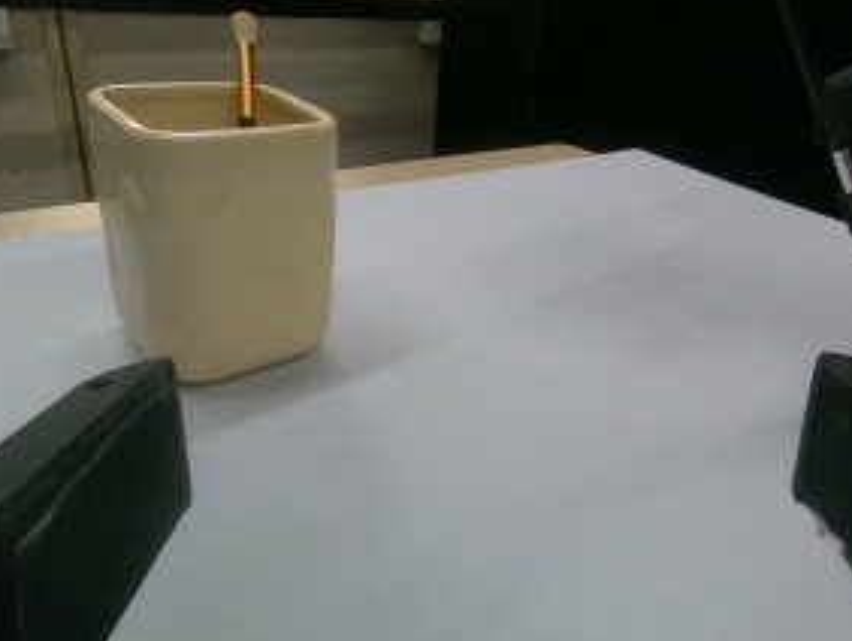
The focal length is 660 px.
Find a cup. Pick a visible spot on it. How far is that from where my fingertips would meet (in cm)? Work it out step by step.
Where the fingertips would meet: pixel (483, 382), depth ≈ 11.4 cm
Cup: pixel (216, 188), depth ≈ 23.7 cm
Forward = object depth - fingertip depth = 23.7 - 11.4 = 12.3 cm
Right of the fingertips ≈ -8.6 cm
Down from the fingertips ≈ -6.2 cm
Straight-line distance = √(forward² + right² + down²) = √(12.3² + (-8.6)² + (-6.2)²) = 16.2 cm
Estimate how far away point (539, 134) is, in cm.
158.4
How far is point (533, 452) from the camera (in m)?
0.272
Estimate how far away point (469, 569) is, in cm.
21.7
